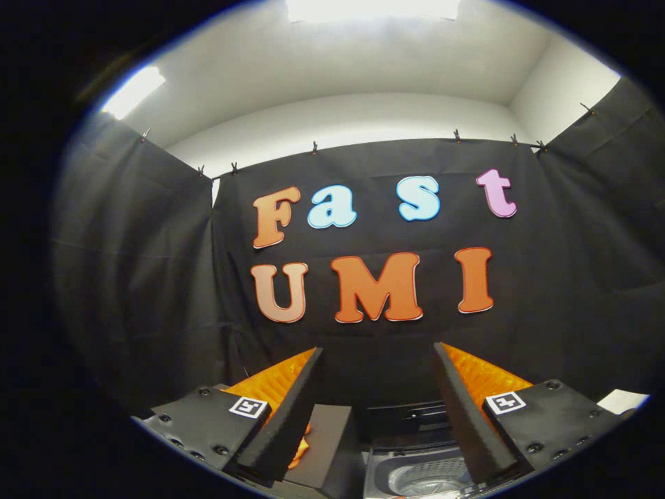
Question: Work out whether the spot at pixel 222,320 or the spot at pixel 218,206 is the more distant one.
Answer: spot at pixel 218,206

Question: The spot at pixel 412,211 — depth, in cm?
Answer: 96.2

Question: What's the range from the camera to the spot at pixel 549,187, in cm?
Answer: 74.2

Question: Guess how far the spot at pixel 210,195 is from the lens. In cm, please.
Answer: 123.3

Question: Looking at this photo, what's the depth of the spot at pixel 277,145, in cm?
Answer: 171.9

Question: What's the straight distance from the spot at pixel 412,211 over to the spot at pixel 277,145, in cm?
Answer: 142.5

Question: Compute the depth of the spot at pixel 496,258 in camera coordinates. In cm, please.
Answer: 80.0

